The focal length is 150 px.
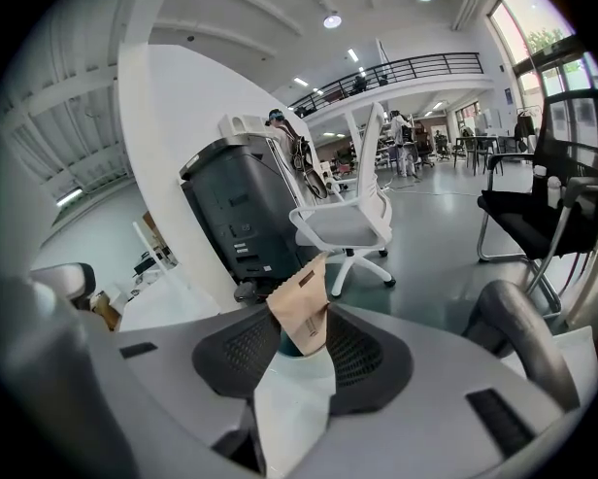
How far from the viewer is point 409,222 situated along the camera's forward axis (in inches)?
47.97

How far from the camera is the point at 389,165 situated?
12.236 ft

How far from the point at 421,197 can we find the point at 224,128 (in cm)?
288.5

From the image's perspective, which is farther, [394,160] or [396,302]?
[394,160]

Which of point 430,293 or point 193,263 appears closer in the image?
point 430,293

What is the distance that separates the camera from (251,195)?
28.43 inches

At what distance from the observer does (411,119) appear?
2847mm

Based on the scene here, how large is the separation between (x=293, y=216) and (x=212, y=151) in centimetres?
51.5

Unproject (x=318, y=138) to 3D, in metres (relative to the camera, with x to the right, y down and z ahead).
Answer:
(0.821, -4.240, 5.383)

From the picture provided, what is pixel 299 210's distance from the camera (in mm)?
601

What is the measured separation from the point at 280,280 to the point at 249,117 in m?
2.375

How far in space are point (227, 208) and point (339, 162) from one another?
5.916 meters

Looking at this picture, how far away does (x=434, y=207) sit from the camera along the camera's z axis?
1.274 meters

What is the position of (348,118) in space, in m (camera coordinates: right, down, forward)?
(1.582, -3.868, 3.711)

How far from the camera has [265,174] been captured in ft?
2.482

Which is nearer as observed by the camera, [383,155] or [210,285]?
[210,285]

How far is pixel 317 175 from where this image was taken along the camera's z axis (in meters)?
1.877

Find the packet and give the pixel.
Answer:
(304, 305)

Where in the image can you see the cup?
(285, 345)
